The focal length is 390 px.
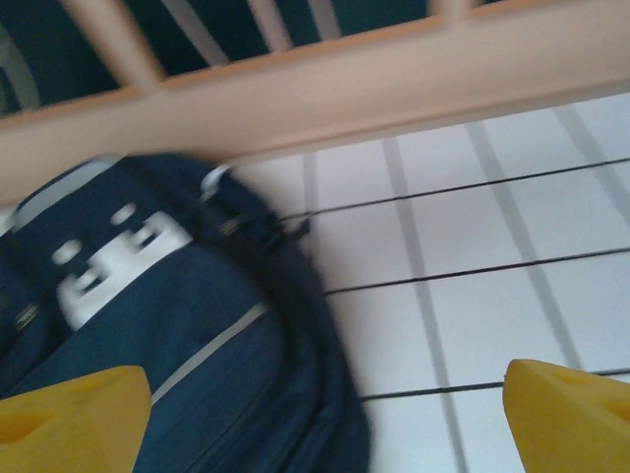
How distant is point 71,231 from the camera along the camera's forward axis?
0.38 meters

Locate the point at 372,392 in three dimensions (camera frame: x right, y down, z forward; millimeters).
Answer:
(47, 124, 316)

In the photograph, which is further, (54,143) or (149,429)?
(54,143)

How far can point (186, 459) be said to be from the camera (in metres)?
0.23

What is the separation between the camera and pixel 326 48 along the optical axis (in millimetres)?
422

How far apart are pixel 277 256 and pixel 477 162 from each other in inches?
9.82

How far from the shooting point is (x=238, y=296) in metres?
0.29

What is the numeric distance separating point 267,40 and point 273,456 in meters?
0.39

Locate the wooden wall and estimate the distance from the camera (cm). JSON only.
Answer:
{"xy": [315, 89], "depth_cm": 46.0}

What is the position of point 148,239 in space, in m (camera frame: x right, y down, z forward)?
(-0.152, -0.001, 0.354)

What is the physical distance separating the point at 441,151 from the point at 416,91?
0.273 ft

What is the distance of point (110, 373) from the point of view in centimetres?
8.4

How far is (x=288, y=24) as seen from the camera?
15.77 inches

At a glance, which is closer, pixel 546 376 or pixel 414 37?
pixel 546 376

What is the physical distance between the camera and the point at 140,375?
0.298 ft

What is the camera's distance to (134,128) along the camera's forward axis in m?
0.49

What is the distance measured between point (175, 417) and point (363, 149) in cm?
35.1
